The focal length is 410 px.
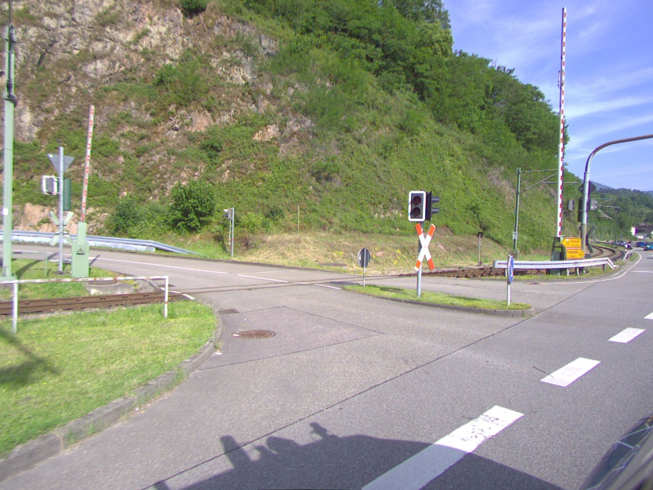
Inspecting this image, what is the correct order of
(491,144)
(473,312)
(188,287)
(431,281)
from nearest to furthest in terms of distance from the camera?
(473,312) < (188,287) < (431,281) < (491,144)

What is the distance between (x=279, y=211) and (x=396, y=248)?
8.17 m

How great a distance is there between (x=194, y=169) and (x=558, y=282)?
25879 mm

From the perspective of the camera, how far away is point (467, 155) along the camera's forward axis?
47.8m

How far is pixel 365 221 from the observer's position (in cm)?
2980

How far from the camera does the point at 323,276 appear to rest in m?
17.3

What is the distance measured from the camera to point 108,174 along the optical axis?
101 feet

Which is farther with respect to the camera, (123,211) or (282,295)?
(123,211)

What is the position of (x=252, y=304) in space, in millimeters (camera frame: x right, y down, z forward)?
(-1842, 1414, 10027)

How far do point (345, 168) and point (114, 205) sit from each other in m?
17.7

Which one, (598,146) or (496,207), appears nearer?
(598,146)

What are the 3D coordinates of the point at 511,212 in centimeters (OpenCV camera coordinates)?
(2023, -350, 4580)

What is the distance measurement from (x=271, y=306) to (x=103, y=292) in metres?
6.32

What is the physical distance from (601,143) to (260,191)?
2067cm

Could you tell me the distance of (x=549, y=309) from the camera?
9.36 metres

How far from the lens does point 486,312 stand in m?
8.84

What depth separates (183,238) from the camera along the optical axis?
25.3 m

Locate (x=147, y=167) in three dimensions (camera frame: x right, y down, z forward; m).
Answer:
(-14.17, -5.89, 31.20)

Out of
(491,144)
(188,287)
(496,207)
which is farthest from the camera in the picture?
(491,144)

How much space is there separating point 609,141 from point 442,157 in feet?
83.8

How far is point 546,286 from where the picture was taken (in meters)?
14.5

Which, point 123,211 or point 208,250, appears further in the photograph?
point 123,211

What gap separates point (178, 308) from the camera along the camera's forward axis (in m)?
8.66
